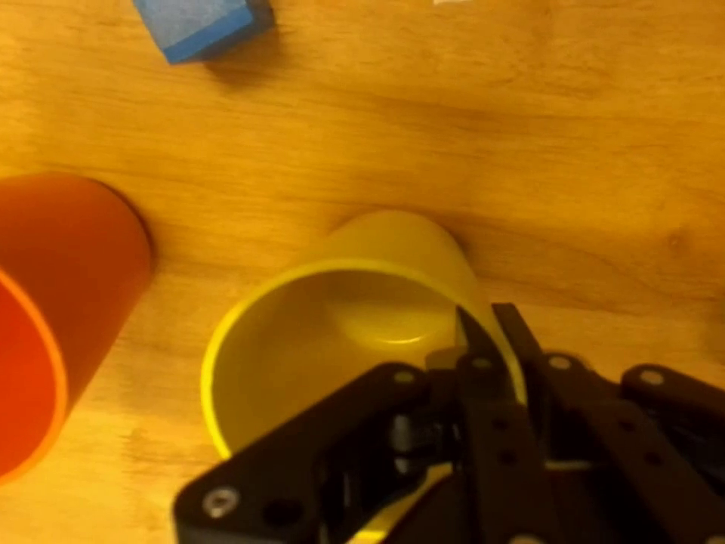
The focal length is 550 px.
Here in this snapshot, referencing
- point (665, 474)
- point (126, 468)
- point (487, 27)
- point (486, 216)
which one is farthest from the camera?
point (126, 468)

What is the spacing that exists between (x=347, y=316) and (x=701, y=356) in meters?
0.144

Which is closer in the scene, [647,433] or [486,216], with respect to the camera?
[647,433]

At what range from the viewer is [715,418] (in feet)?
0.340

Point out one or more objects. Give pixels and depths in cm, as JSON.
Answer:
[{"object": "yellow cup", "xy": [393, 231], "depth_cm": 16.4}]

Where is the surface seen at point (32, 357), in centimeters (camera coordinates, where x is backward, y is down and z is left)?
(-18.9, 2.8, 11.0)

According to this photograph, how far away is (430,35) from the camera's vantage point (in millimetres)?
179

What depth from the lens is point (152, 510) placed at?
0.259 metres

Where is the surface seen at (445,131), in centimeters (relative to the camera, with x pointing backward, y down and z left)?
(-19.1, -4.8, -2.9)

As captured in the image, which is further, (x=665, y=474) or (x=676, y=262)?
(x=676, y=262)

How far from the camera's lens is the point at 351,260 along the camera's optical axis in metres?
0.126

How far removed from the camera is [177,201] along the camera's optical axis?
0.203 meters

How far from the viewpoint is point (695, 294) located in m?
0.209

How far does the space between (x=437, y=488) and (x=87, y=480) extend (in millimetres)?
220

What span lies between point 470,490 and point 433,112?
5.44 inches

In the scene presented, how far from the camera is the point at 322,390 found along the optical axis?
19.0 centimetres

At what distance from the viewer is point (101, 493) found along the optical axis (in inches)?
10.09

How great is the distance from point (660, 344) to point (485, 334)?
0.117m
